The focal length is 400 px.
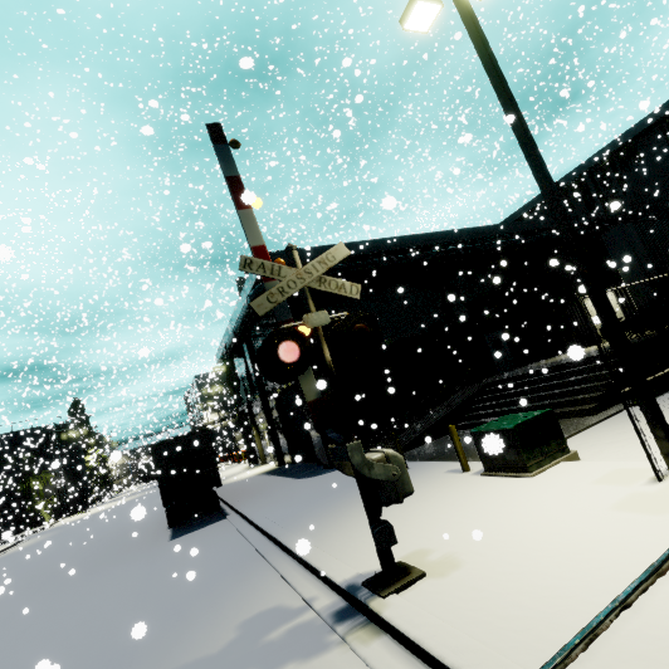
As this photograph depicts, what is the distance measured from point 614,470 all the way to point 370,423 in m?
13.7

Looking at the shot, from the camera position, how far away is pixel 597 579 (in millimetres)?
4202

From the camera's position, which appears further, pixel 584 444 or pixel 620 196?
pixel 620 196

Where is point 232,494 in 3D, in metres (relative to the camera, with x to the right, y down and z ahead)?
(-5.18, 8.13, 20.86)

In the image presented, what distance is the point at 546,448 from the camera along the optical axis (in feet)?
27.9

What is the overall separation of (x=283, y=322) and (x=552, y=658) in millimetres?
4687

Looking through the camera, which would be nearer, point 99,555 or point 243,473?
point 99,555

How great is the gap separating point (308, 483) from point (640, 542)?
43.3ft

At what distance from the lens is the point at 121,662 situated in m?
6.72

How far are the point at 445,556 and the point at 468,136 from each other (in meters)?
6.47

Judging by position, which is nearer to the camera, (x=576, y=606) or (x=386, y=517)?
(x=576, y=606)

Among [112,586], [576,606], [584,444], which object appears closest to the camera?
[576,606]

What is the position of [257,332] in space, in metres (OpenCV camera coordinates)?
(-5.18, -0.14, 27.21)

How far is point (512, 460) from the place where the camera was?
8.52 metres

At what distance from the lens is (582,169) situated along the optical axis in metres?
33.4

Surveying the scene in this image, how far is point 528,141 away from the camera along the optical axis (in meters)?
6.68

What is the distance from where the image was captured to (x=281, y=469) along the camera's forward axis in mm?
25135

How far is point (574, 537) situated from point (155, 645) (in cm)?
677

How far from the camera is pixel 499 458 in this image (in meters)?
8.83

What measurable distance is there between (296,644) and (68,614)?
8.34 m

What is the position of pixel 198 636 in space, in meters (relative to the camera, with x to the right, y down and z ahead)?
(-2.18, 4.85, 6.69)

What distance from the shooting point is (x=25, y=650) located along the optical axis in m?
8.78

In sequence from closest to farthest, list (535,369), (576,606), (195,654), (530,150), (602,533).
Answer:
(576,606) → (602,533) → (195,654) → (530,150) → (535,369)
